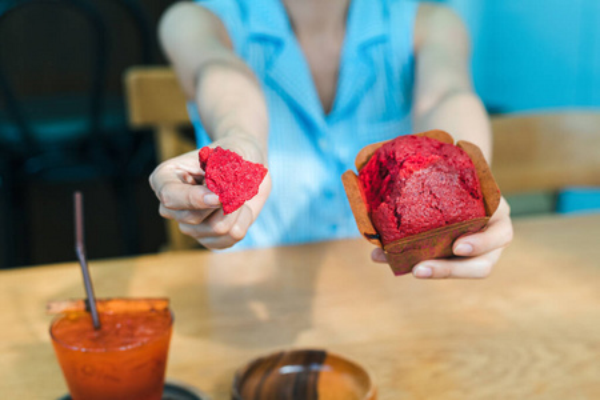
the piece of red cake located at [419, 187] physical width (cm): 7.0
the brown paper muffin wrapper est. width (cm): 7.4
